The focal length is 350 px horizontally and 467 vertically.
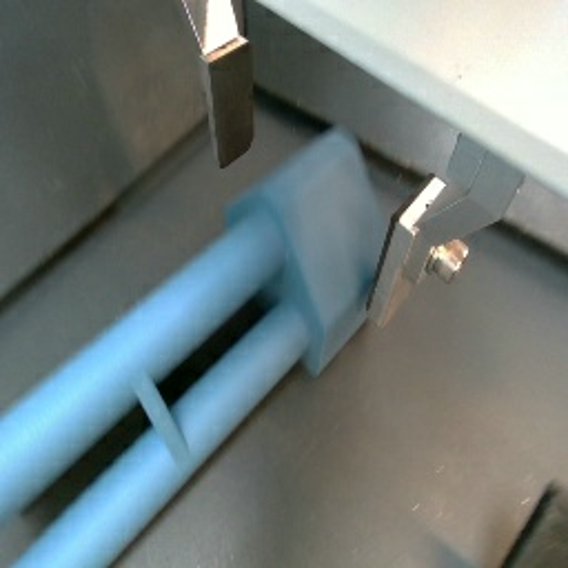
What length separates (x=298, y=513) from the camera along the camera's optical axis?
0.418ft

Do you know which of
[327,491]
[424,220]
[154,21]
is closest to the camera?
[424,220]

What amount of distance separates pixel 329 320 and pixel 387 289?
0.076 feet

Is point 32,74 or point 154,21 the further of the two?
point 154,21

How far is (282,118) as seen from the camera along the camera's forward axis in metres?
0.245

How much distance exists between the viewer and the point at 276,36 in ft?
0.787

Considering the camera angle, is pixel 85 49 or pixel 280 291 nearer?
pixel 280 291

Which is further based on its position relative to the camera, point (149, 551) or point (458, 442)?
point (458, 442)

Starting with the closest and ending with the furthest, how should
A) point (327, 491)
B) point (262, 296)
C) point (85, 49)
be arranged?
point (327, 491) → point (262, 296) → point (85, 49)

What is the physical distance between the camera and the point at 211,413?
0.122 metres

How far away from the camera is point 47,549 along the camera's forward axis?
0.102m

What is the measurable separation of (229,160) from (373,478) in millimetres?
127

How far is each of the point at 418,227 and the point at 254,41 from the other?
0.622ft

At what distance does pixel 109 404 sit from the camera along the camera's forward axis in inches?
3.89

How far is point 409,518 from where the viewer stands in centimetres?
12.9

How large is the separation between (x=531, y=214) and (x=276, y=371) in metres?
0.159

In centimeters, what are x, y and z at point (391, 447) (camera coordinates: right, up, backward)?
(4.7, -4.9, -14.1)

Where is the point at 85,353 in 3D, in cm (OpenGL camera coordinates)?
(-5.6, -1.5, -10.1)

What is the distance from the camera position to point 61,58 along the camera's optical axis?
0.171 metres

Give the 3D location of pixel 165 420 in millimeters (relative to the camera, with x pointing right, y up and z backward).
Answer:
(-35, -31, -108)

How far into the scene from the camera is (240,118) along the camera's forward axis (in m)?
0.169

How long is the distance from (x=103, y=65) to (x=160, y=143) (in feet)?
0.133
